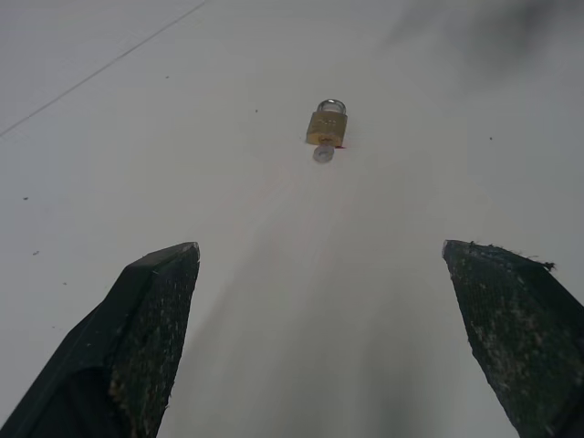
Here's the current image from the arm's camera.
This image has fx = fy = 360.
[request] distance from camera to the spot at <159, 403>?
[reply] 2.8 in
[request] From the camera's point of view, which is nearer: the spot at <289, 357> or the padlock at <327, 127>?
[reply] the spot at <289, 357>
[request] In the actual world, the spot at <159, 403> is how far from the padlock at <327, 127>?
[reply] 7.4 in
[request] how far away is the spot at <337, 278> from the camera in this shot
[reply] 6.6 in
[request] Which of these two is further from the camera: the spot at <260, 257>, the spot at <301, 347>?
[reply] the spot at <260, 257>
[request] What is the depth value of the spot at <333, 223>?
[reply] 7.5 in
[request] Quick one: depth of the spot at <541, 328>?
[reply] 2.5 in
